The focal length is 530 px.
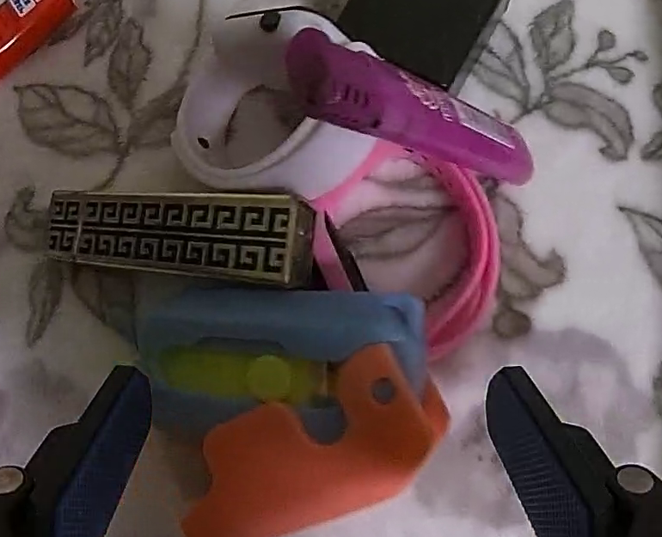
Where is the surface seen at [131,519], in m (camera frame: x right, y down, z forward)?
(-0.057, 0.074, 0.133)

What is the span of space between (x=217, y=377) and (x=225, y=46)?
0.278 feet

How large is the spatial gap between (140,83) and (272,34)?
6.7 cm

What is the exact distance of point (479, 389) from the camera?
0.137 meters

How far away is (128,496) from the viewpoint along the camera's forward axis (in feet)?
0.443

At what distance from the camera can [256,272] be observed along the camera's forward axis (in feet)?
0.383

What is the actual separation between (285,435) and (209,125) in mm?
93

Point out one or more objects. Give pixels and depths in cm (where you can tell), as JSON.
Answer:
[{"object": "black block", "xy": [429, 2], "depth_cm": 13.1}, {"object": "patterned gold box", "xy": [180, 237], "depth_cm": 12.4}, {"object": "purple tube", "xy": [403, 99], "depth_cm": 10.3}, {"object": "white band", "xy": [230, 143]}, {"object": "pink cord", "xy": [471, 245]}]

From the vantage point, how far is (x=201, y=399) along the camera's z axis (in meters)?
0.120

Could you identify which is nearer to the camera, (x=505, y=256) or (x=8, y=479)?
(x=8, y=479)

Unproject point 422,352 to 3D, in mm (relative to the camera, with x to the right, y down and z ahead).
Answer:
(19, 17, 106)

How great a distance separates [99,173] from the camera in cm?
15.5

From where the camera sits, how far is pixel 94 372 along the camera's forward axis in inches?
5.61

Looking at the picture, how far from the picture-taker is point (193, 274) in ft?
0.401

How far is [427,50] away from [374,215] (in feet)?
0.157

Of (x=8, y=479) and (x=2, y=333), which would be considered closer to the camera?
(x=8, y=479)

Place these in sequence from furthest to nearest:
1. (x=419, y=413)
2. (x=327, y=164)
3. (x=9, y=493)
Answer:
1. (x=327, y=164)
2. (x=419, y=413)
3. (x=9, y=493)

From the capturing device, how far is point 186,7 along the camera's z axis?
0.543 ft
